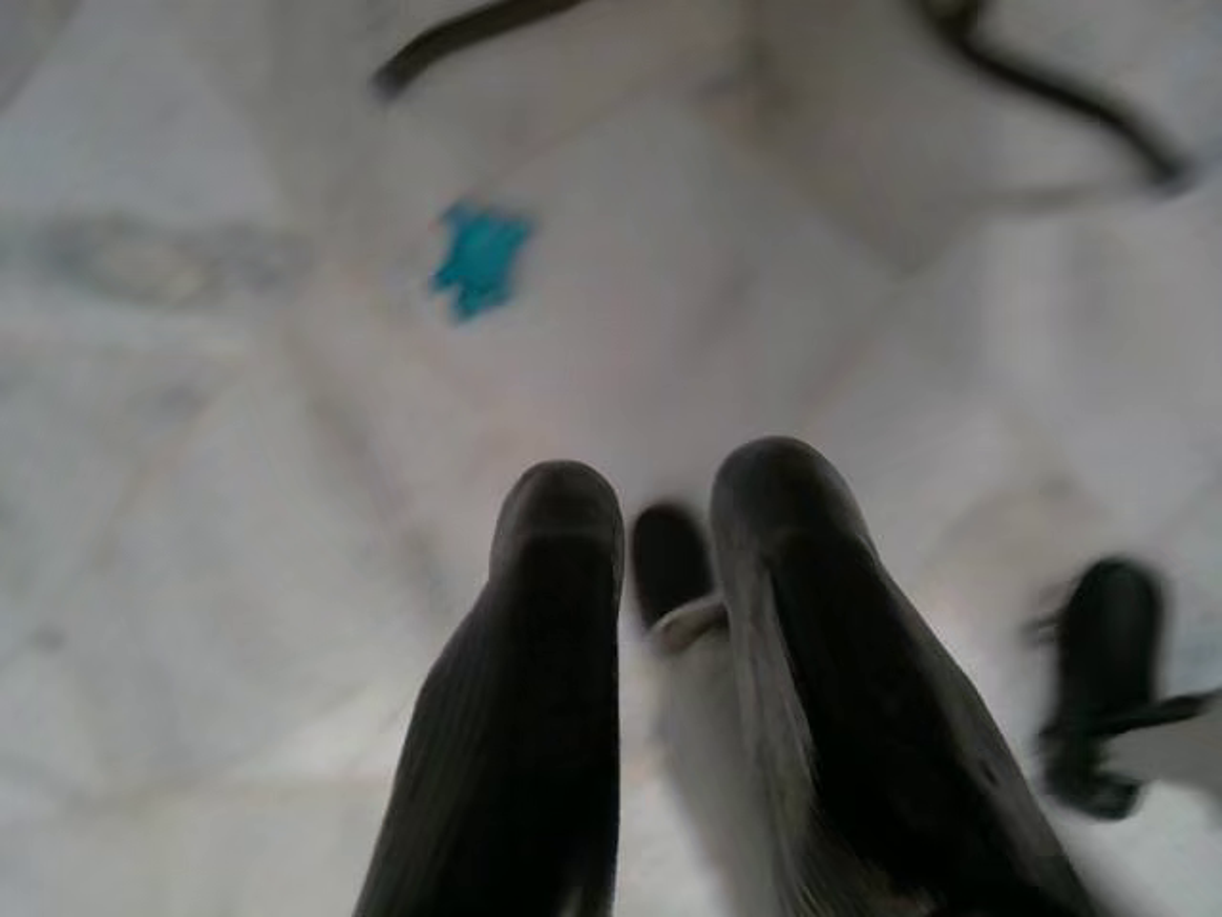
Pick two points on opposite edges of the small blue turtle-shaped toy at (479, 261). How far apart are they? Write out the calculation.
Actual size ≈ 9.2 cm
Edge pixels: (467, 320), (491, 209)
Size in the image = √((491 - 467)² + (320 - 209)²) = 114 px
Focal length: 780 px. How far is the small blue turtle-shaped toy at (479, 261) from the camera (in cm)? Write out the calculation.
Depth = focal length × actual size / size in the image = 780 × 9.2 / 114 = 62.9 cm
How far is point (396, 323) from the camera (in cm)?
65.2
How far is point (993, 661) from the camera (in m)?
0.595
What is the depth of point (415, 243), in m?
0.654
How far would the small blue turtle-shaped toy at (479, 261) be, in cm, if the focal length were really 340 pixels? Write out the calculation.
Depth = focal length × actual size / size in the image = 340 × 9.2 / 114 = 27.4 cm
